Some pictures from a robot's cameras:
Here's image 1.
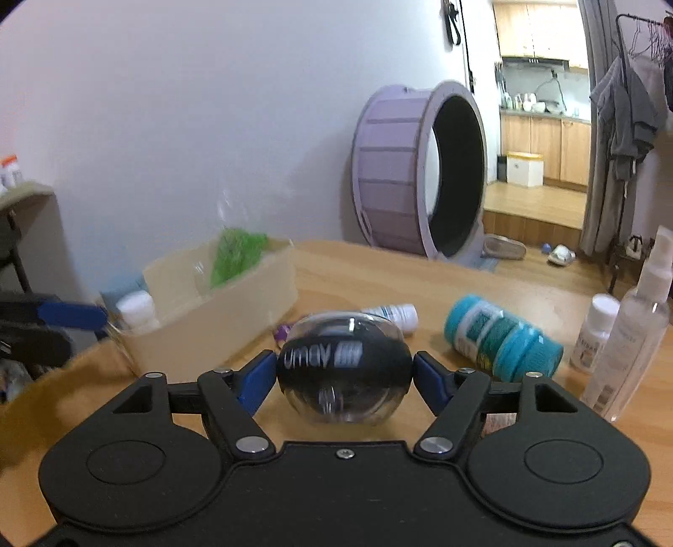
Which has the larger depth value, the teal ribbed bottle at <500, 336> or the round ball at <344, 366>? teal ribbed bottle
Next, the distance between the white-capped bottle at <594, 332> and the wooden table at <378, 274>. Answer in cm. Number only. 26.5
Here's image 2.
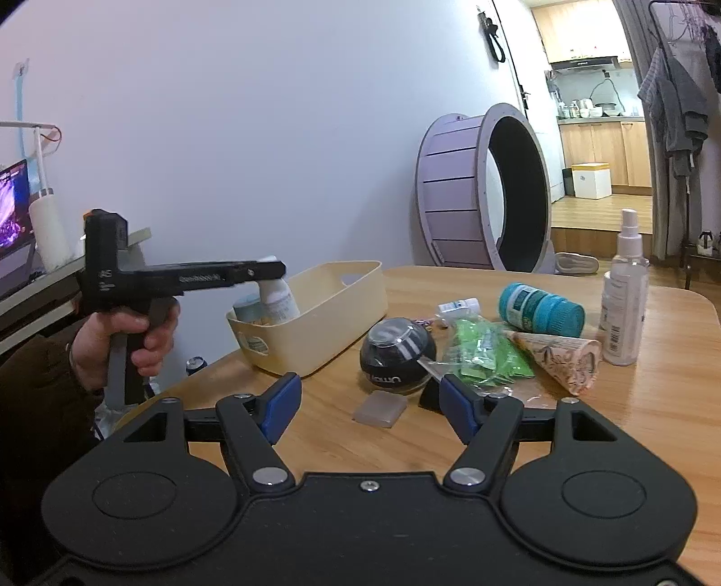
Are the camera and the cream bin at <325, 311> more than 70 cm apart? no
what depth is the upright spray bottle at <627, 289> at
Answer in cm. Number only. 21.9
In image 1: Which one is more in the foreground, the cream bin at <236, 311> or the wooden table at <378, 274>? cream bin
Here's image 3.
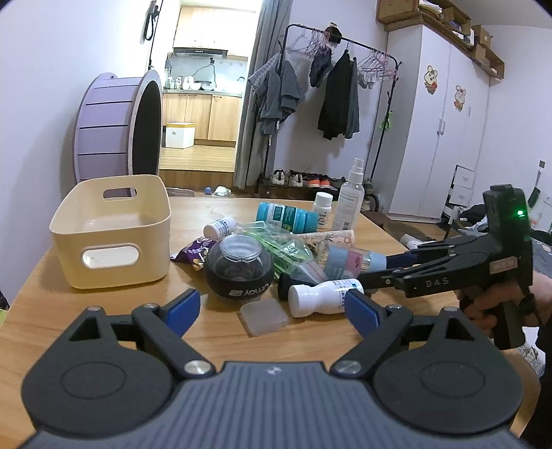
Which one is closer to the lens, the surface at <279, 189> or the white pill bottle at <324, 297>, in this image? white pill bottle at <324, 297>
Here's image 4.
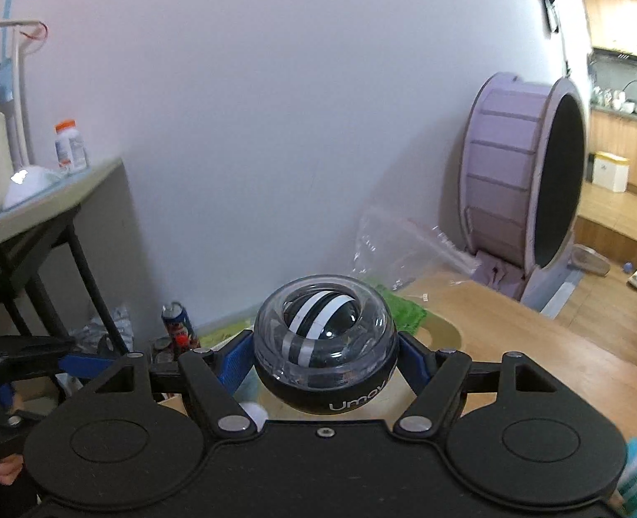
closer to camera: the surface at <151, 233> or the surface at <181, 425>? surface at <181, 425>
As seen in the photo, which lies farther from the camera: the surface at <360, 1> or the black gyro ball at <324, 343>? surface at <360, 1>
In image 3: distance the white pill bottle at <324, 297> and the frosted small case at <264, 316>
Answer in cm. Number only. 6.0
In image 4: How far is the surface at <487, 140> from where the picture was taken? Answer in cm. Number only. 81.5
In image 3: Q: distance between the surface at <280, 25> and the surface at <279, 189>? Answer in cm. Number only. 139.9
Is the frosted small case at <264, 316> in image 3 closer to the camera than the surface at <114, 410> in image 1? no
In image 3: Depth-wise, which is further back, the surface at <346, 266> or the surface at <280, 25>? surface at <280, 25>
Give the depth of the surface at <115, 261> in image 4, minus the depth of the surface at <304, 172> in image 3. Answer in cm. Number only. -159.1
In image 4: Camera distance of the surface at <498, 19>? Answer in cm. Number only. 91.5
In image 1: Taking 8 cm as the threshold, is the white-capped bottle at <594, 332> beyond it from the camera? yes
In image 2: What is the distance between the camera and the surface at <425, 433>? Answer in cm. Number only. 24.7
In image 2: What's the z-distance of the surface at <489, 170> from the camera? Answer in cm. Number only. 165.9
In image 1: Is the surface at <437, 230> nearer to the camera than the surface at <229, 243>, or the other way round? surface at <229, 243>
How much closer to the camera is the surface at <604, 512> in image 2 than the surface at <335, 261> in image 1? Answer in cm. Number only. 40.7
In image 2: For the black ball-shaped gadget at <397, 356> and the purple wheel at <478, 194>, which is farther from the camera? purple wheel
